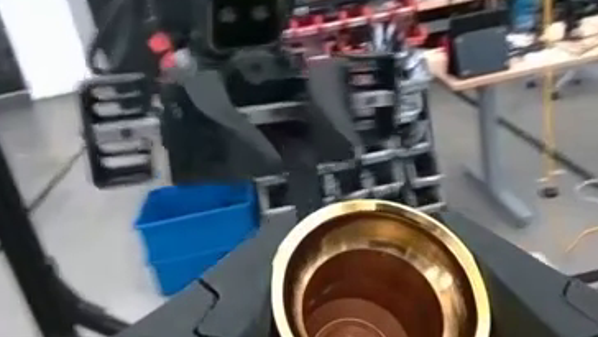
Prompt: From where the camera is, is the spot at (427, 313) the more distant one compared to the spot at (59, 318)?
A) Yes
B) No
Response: B

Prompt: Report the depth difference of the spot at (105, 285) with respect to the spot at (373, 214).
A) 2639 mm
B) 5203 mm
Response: A

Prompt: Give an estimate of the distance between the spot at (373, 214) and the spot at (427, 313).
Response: 19 mm.

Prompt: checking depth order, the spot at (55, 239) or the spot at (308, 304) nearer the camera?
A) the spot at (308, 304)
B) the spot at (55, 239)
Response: A

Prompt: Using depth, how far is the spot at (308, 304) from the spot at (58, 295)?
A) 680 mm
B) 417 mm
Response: A

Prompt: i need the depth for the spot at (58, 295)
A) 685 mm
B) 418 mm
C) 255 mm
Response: A

